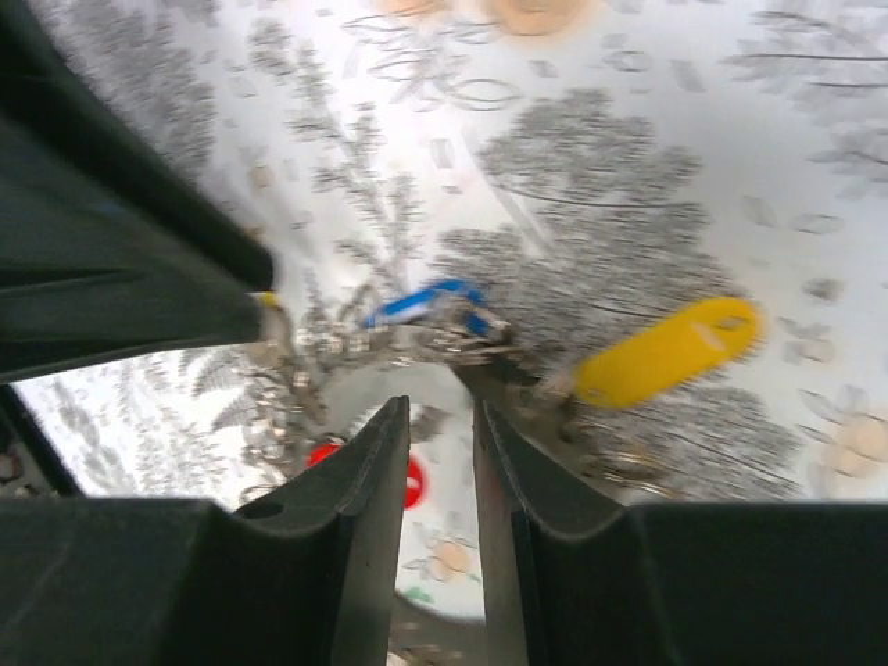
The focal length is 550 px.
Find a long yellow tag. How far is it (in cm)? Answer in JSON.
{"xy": [708, 333], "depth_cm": 14.0}
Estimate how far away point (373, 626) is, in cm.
8.6
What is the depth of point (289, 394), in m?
0.22
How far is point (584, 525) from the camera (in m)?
0.07
